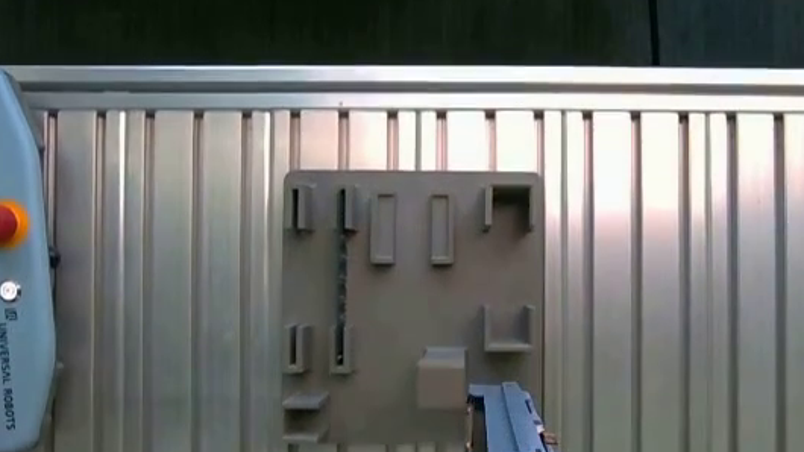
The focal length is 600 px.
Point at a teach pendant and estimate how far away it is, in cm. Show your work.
Location: (14, 319)
Edges: (24, 102), (24, 449)
Size in pixels = 449 - 102 = 347 px
Real size ≈ 26.2 cm
Distance = focal length · real size / size in pixels = 600 · 26.2 / 347 = 45.3 cm
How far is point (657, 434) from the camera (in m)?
0.487
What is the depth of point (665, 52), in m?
1.301
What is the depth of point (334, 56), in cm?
128.9
